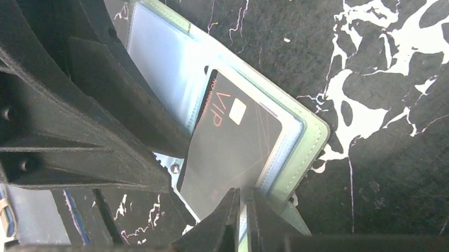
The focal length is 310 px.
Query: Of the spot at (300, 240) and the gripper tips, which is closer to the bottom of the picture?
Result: the spot at (300, 240)
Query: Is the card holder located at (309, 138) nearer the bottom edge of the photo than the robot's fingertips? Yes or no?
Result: no
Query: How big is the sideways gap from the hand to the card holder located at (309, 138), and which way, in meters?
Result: right 0.029
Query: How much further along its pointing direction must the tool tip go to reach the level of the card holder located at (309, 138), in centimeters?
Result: 0.8
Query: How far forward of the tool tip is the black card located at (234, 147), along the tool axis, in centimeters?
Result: 2.2
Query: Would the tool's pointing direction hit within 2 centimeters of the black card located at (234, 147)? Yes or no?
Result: yes
